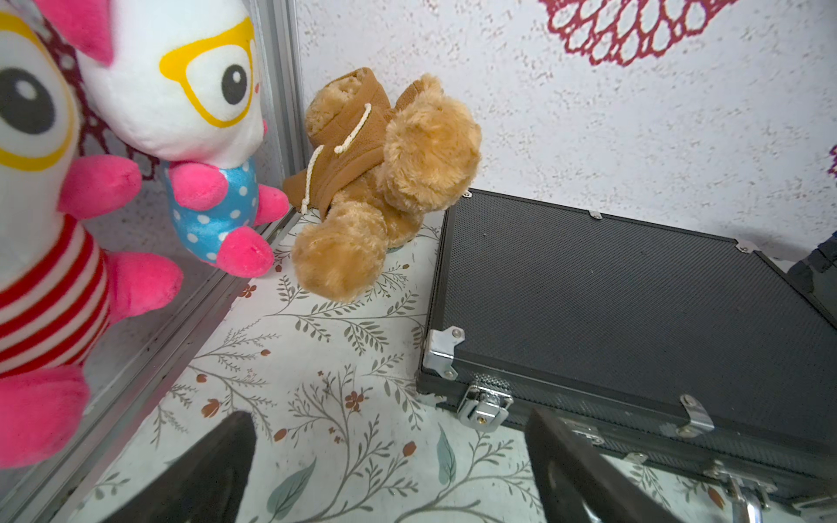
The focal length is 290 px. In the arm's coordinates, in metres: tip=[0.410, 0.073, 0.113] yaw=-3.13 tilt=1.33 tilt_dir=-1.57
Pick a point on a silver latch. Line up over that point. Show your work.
Silver latch: at (484, 405)
Going straight down, the gripper lands at: (387, 508)
Offset right in the picture ≈ 0.054 m
Offset up in the picture ≈ 0.038 m
Picture right, in the arm's axes = (cos(yaw), sin(yaw)) = (cos(-3.13), sin(-3.13)) = (-1.000, -0.012)
Picture up, in the arm's axes = (-sin(yaw), cos(yaw)) = (0.012, -1.000)
Move = offset right × picture right + offset up × picture up = 0.054 × (-1.000, -0.012) + 0.038 × (0.012, -1.000) = (-0.054, -0.039) m
Goal = tip + move = (0.410, 0.073) + (-0.054, -0.039) = (0.356, 0.034) m
Length of the move = √((-0.054)² + (-0.039)²) = 0.067 m
Lined up before moving (within 0.02 m)? 0.067 ≥ 0.02, so no
